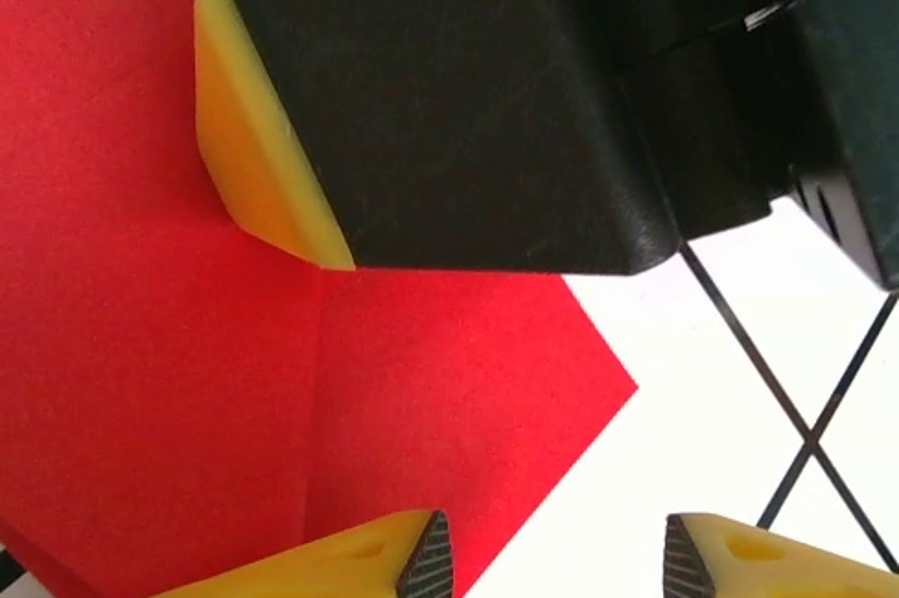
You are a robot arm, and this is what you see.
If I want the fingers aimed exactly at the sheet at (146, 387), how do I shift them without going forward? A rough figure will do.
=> 6 centimetres left, 1 centimetre up
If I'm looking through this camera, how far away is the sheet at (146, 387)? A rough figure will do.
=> about 10 centimetres
